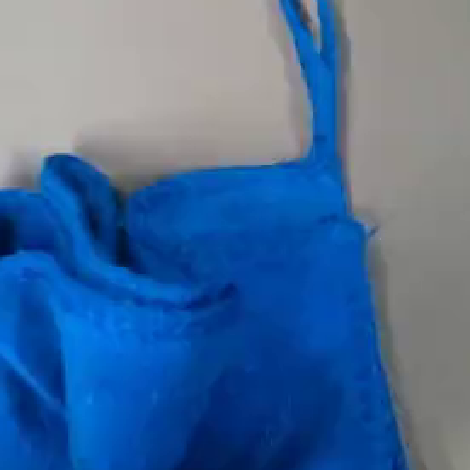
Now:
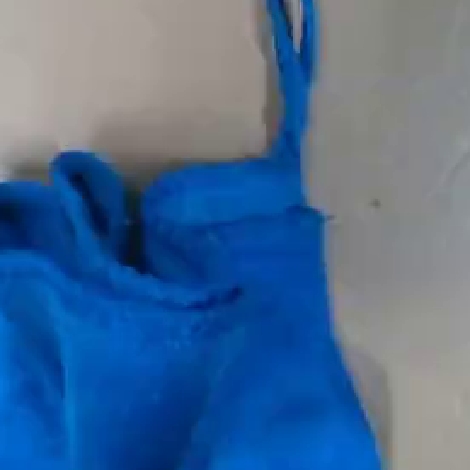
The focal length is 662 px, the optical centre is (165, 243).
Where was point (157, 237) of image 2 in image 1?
moved
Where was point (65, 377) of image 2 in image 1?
moved
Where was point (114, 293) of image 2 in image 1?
moved
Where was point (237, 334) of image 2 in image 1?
moved
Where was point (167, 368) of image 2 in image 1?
moved
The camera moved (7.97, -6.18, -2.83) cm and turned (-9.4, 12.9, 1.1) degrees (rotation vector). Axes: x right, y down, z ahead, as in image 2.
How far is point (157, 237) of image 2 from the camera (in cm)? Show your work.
In image 1: it moved, so can't triangulate
Depth by eye ~ 15.3 cm
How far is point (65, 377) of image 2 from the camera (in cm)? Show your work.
In image 1: it moved, so can't triangulate
Depth by eye ~ 13.7 cm
